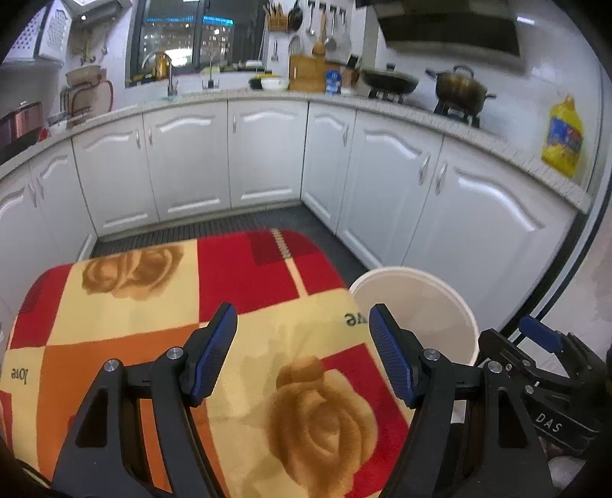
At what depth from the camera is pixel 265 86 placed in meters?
1.145

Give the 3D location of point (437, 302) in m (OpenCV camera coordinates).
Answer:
(0.289, 0.110, 0.438)

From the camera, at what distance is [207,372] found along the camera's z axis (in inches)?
2.95

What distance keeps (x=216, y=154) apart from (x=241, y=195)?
31.8 cm

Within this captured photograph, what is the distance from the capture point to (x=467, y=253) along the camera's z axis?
570mm

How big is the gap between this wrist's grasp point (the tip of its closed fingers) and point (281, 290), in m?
0.168

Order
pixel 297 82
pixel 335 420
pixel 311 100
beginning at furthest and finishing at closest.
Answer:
pixel 297 82
pixel 311 100
pixel 335 420

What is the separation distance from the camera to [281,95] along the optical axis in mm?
1092

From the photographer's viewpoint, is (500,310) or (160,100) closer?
(500,310)

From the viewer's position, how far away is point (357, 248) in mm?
1098

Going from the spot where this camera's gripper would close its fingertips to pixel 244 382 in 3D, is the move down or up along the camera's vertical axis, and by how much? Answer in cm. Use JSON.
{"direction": "down", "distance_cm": 9.2}

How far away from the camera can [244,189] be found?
1.370 metres

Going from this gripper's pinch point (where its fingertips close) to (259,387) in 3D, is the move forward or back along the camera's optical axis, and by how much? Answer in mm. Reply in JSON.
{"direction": "forward", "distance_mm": 63}

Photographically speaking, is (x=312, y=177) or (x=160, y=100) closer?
(x=160, y=100)

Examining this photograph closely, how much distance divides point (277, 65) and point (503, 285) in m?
1.896

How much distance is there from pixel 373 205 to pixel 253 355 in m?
0.841

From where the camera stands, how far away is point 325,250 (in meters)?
1.214

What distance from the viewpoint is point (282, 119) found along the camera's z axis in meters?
1.194

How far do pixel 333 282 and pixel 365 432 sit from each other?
197mm

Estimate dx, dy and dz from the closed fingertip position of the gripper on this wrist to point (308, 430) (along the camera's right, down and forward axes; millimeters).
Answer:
(6, 124, 33)

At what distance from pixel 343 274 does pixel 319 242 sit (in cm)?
27.1

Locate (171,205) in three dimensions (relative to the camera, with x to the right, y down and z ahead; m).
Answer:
(-0.769, -0.266, 1.215)

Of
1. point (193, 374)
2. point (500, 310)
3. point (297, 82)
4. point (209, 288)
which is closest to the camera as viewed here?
point (193, 374)

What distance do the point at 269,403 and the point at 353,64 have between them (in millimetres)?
1736

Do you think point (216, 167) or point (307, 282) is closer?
point (307, 282)

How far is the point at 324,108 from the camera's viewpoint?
3.497ft

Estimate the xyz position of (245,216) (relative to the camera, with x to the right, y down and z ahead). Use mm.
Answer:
(-359, -216, 1446)
